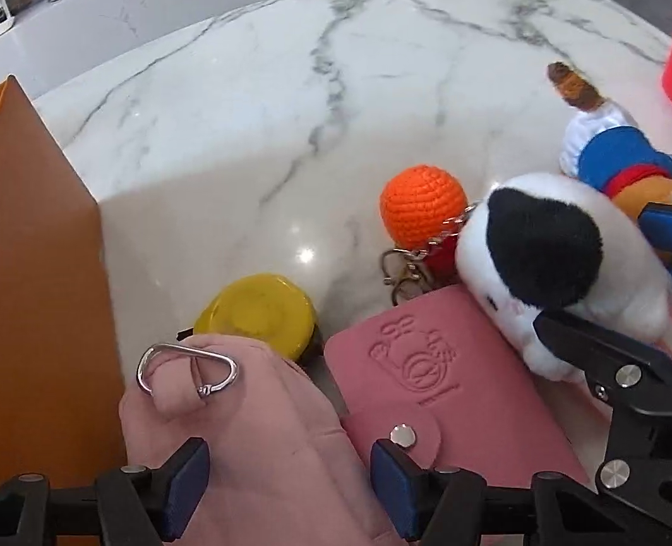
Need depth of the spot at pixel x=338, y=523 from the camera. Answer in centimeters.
around 12.2 centimeters
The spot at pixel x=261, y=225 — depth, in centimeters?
around 26.3 centimeters
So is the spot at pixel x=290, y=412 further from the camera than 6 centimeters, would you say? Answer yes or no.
yes
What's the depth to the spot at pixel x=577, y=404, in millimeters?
around 176 millimeters
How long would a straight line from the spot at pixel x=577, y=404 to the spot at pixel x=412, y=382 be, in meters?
around 0.076 meters
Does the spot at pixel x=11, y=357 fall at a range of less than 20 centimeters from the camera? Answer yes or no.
yes
